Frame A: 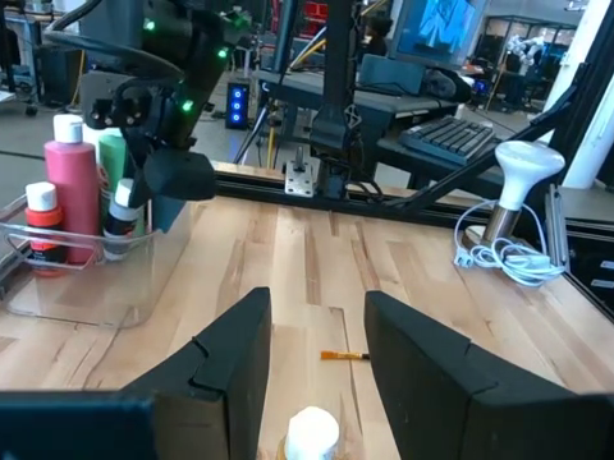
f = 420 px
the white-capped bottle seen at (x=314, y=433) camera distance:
215 mm
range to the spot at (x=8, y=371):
325 mm
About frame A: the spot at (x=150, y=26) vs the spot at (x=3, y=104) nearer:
the spot at (x=150, y=26)
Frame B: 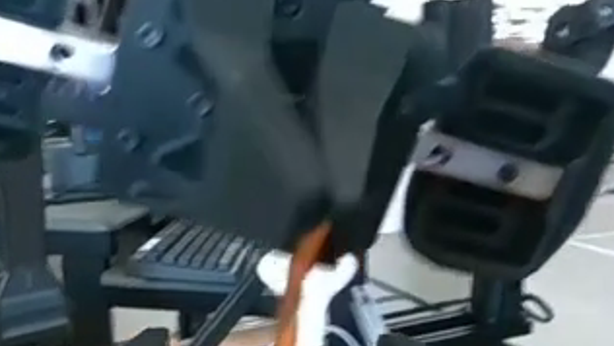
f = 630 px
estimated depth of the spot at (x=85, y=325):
895 mm
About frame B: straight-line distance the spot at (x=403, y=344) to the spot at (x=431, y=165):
89 mm
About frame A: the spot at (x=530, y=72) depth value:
4541 mm
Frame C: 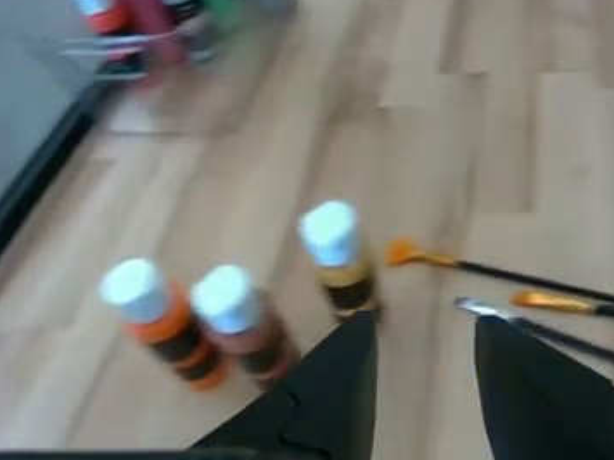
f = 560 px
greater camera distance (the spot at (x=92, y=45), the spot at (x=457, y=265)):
the spot at (x=92, y=45)
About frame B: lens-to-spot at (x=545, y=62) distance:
175 mm
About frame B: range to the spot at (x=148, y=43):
141 mm
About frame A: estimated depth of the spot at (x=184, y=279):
485 mm
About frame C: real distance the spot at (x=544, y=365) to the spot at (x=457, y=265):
289 mm
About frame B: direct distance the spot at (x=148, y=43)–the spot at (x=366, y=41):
49 mm
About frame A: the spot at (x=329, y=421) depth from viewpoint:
224 mm
